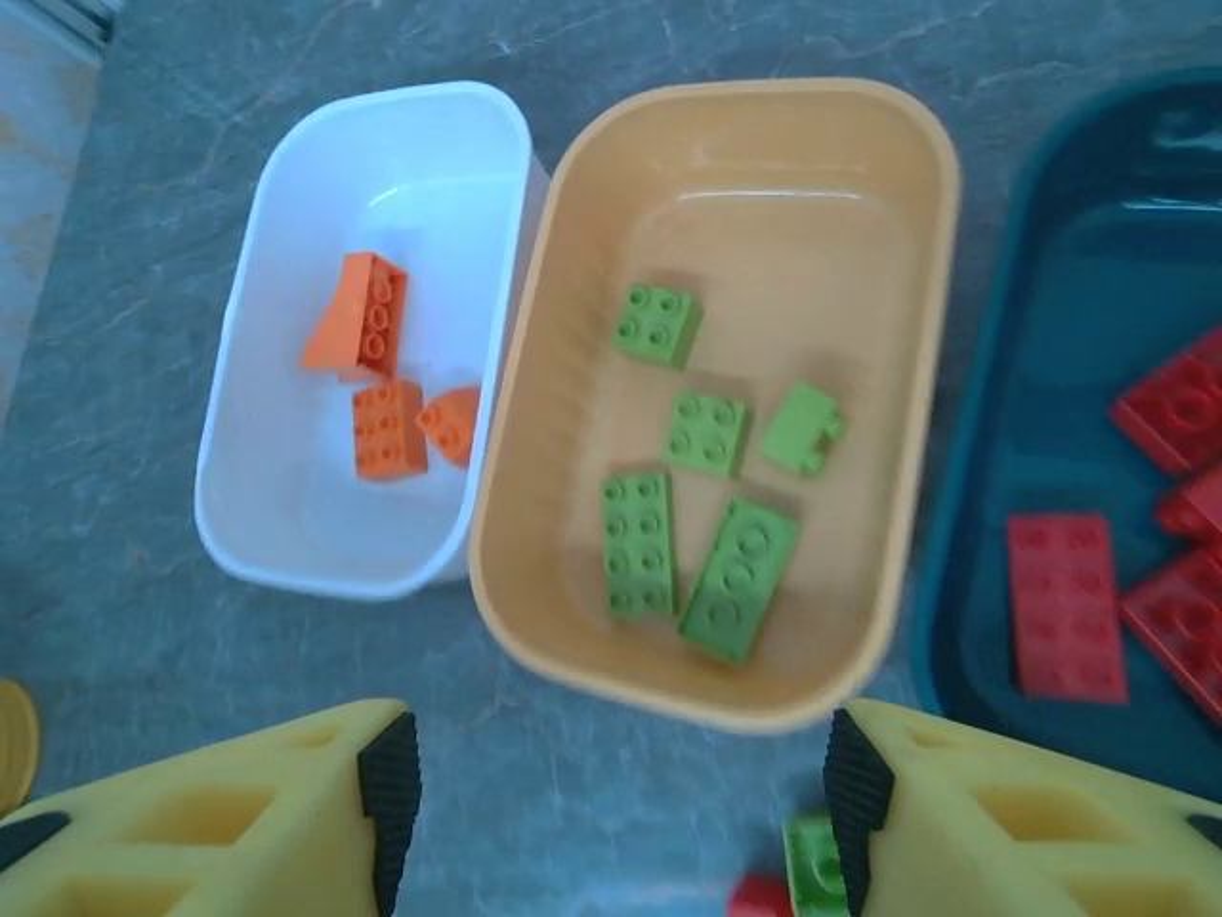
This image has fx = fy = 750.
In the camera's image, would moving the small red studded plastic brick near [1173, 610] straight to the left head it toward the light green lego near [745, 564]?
yes

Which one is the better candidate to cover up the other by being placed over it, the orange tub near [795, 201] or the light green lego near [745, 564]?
the orange tub

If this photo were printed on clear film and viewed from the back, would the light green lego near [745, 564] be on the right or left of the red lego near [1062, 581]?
right

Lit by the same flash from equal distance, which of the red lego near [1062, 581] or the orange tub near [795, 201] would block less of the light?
the red lego

